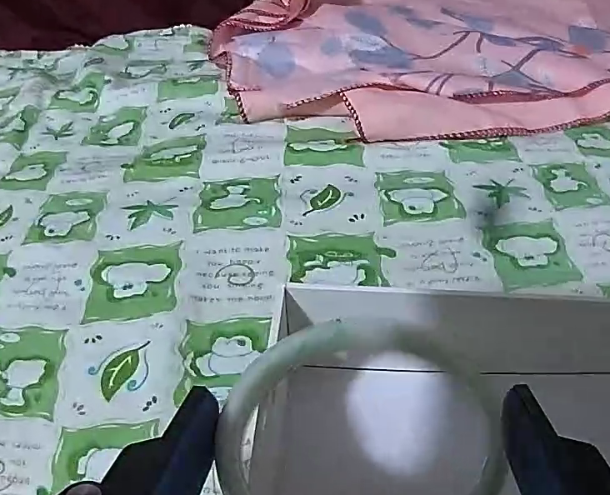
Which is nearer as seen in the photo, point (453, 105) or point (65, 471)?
point (65, 471)

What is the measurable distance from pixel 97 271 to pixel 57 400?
0.224 ft

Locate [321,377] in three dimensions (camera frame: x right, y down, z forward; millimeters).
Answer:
(5, 47, 182)

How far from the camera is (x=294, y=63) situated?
1.149ft

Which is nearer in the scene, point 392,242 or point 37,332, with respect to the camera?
point 37,332

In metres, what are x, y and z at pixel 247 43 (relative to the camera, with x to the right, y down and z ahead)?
(-0.047, -0.156, 0.372)

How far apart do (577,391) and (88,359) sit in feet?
0.63

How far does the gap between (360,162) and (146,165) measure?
123 mm

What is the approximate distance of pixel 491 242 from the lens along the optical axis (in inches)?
9.32

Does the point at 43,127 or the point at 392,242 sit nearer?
the point at 392,242

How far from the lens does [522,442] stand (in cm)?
9.4

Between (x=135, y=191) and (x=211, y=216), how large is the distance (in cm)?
5.3

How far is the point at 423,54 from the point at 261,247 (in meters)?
0.22

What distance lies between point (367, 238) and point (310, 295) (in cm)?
8.3

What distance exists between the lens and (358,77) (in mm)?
315

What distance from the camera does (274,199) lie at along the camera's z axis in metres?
0.26

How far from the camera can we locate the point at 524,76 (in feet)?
1.12

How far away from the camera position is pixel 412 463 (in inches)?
6.16

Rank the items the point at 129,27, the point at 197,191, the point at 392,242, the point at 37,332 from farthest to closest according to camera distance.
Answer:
the point at 129,27 → the point at 197,191 → the point at 392,242 → the point at 37,332

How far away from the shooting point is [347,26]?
38.2 centimetres

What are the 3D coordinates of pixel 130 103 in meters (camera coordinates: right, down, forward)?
(-0.125, -0.101, 0.340)

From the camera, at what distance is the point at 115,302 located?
0.21m

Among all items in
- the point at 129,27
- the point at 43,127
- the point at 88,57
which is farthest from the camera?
the point at 129,27
